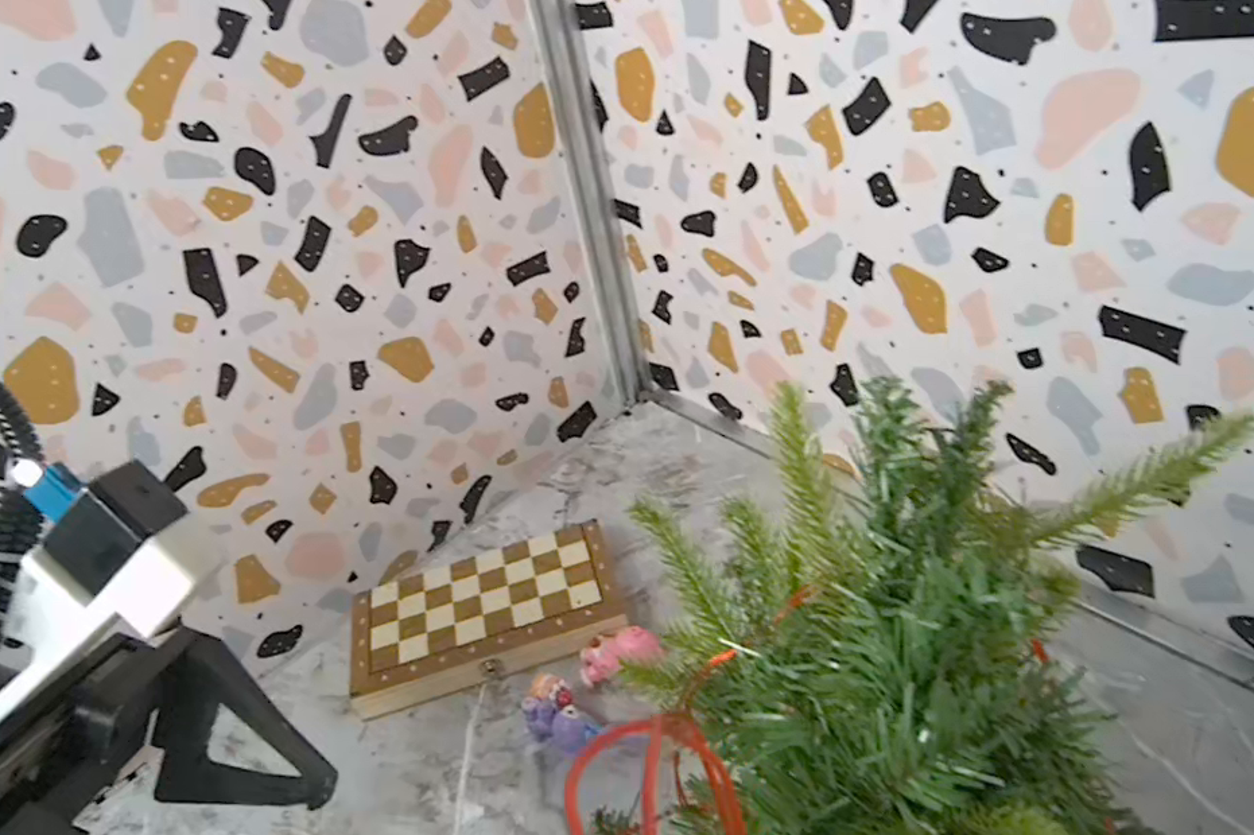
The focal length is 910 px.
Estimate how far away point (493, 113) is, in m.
0.876
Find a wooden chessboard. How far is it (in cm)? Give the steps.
Position in the image: (480, 614)
Endpoints: (350, 658), (614, 572)
Span in the image = √((614 − 350)² + (658 − 572)²) = 278 px
Physical span ≈ 23.9 cm
Distance from the camera = focal length × physical span ÷ span in the image = 910 × 23.9 ÷ 278 = 78.2 cm
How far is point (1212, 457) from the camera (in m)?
0.298
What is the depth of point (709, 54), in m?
0.761
